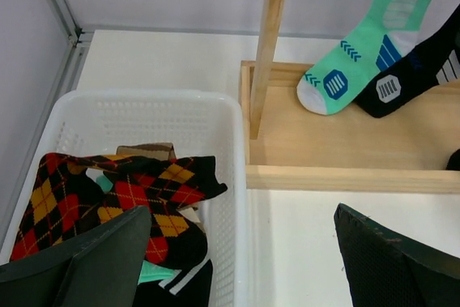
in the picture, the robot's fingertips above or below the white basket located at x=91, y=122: below
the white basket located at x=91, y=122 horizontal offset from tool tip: 225 millimetres left
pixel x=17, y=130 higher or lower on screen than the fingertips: higher
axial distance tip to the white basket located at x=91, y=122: 282 millimetres
